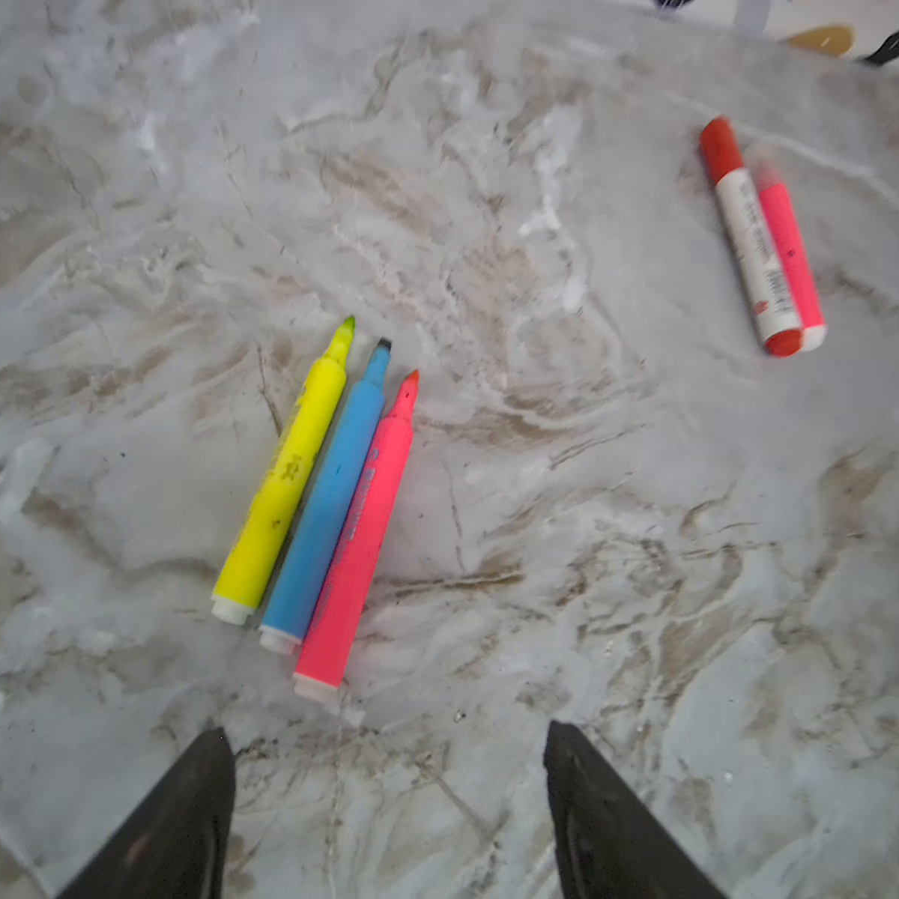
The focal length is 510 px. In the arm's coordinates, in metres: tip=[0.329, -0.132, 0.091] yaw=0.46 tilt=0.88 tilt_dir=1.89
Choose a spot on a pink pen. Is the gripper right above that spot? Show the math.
Pink pen: at (325, 650)
Spot straight below the gripper: (347, 739)
Gap right in the image ≈ -0.010 m
Gap up in the image ≈ 0.025 m
Image right, in the arm's axes = (cos(yaw), sin(yaw)) = (cos(0.46), sin(0.46)) = (0.896, 0.444)
Image up, in the arm's axes = (-sin(yaw), cos(yaw)) = (-0.444, 0.896)
Move = gap right · image right + gap up · image up = -0.010 · (0.896, 0.444) + 0.025 · (-0.444, 0.896) = (-0.020, 0.018) m
Target = tip + move = (0.329, -0.132) + (-0.020, 0.018) = (0.309, -0.114) m
Distance to move = √((-0.020)² + 0.018²) = 0.027 m
Lined up (within 0.02 m)? 0.027 ≥ 0.02, so no
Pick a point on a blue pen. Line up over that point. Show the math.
Blue pen: at (321, 526)
Spot straight below the gripper: (347, 739)
Gap right in the image ≈ -0.013 m
Gap up in the image ≈ 0.063 m
Image right, in the arm's axes = (cos(yaw), sin(yaw)) = (cos(0.46), sin(0.46)) = (0.896, 0.444)
Image up, in the arm's axes = (-sin(yaw), cos(yaw)) = (-0.444, 0.896)
Move = gap right · image right + gap up · image up = -0.013 · (0.896, 0.444) + 0.063 · (-0.444, 0.896) = (-0.040, 0.051) m
Target = tip + move = (0.329, -0.132) + (-0.040, 0.051) = (0.289, -0.081) m
Distance to move = √((-0.040)² + 0.051²) = 0.065 m
Already lined up (within 0.02 m)? 0.065 ≥ 0.02, so no
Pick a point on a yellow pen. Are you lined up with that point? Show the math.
Yellow pen: at (246, 572)
Spot straight below the gripper: (347, 739)
Gap right in the image ≈ -0.037 m
Gap up in the image ≈ 0.047 m
Image right, in the arm's axes = (cos(yaw), sin(yaw)) = (cos(0.46), sin(0.46)) = (0.896, 0.444)
Image up, in the arm's axes = (-sin(yaw), cos(yaw)) = (-0.444, 0.896)
Move = gap right · image right + gap up · image up = -0.037 · (0.896, 0.444) + 0.047 · (-0.444, 0.896) = (-0.054, 0.026) m
Target = tip + move = (0.329, -0.132) + (-0.054, 0.026) = (0.275, -0.106) m
Distance to move = √((-0.054)² + 0.026²) = 0.060 m
Lined up (within 0.02 m)? 0.060 ≥ 0.02, so no
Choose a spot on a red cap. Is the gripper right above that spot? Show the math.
Red cap: at (720, 144)
Spot straight below the gripper: (347, 739)
Gap right in the image ≈ 0.203 m
Gap up in the image ≈ 0.287 m
Image right, in the arm's axes = (cos(yaw), sin(yaw)) = (cos(0.46), sin(0.46)) = (0.896, 0.444)
Image up, in the arm's axes = (-sin(yaw), cos(yaw)) = (-0.444, 0.896)
Move = gap right · image right + gap up · image up = 0.203 · (0.896, 0.444) + 0.287 · (-0.444, 0.896) = (0.054, 0.347) m
Target = tip + move = (0.329, -0.132) + (0.054, 0.347) = (0.383, 0.215) m
Distance to move = √(0.054² + 0.347²) = 0.351 m
Lined up (within 0.02 m)? 0.351 ≥ 0.02, so no
